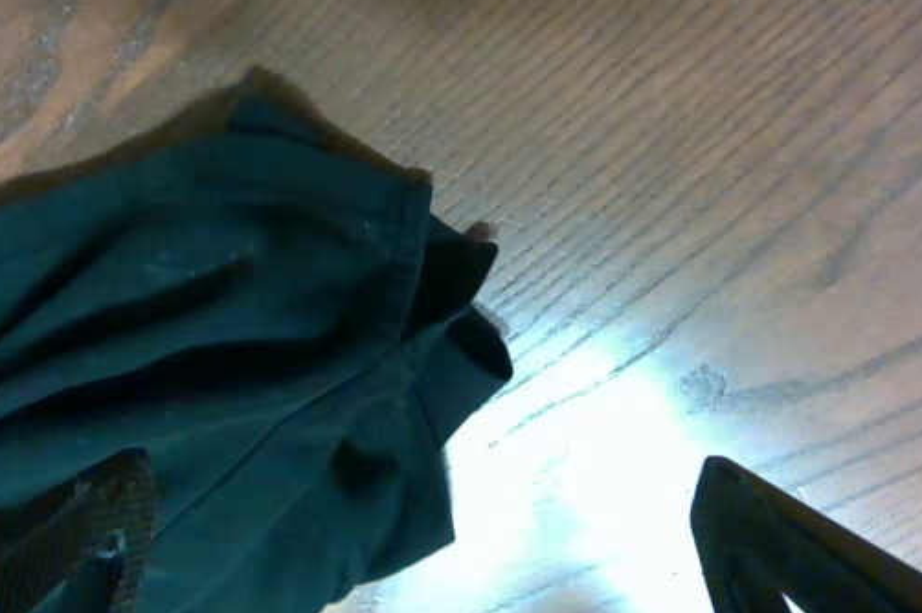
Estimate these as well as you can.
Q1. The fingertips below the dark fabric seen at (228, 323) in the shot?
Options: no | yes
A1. yes

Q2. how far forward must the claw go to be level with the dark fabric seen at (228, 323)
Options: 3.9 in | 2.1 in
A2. 3.9 in

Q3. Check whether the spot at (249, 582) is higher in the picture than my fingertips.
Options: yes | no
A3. no

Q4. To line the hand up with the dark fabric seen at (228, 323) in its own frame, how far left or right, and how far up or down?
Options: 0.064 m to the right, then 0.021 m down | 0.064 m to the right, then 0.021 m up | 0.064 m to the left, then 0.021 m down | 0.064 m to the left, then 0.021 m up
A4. 0.064 m to the left, then 0.021 m down

